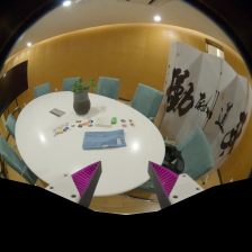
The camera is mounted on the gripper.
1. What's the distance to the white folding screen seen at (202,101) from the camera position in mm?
Around 1070 millimetres
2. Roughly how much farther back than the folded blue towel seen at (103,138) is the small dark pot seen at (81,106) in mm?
Around 178 millimetres
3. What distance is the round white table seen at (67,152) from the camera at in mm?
Around 630 millimetres
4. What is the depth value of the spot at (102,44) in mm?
Around 2198 millimetres
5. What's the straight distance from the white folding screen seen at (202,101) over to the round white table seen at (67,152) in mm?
Around 1713 millimetres
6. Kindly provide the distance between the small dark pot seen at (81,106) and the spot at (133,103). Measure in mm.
Around 956 millimetres
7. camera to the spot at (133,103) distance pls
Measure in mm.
Around 1678 millimetres
